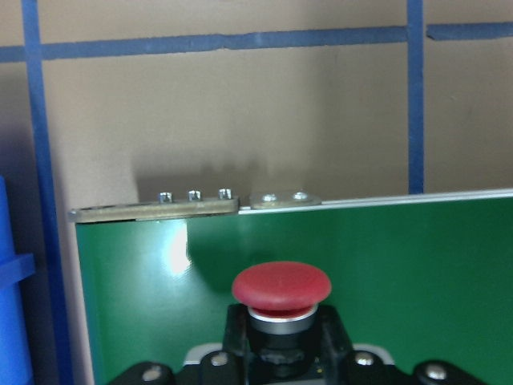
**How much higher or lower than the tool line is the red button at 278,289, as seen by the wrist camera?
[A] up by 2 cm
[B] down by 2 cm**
A

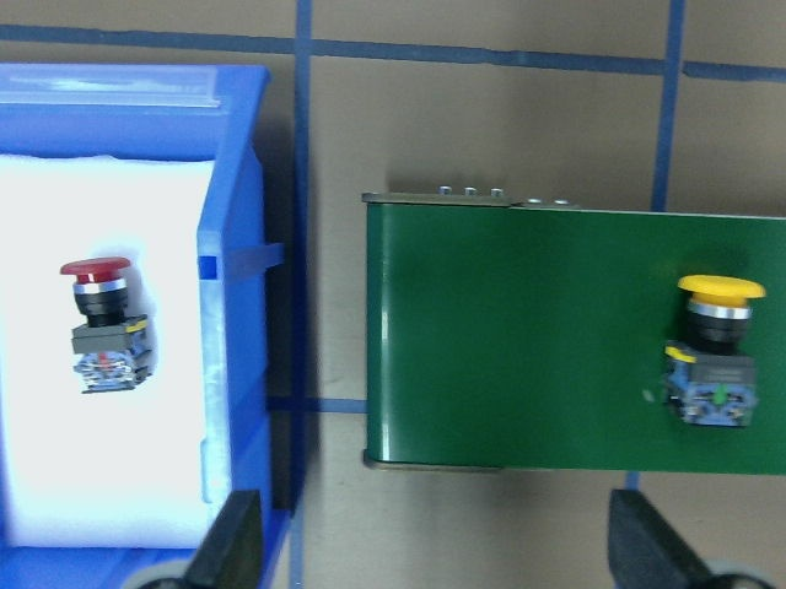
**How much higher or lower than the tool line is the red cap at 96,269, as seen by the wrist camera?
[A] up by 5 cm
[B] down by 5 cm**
A

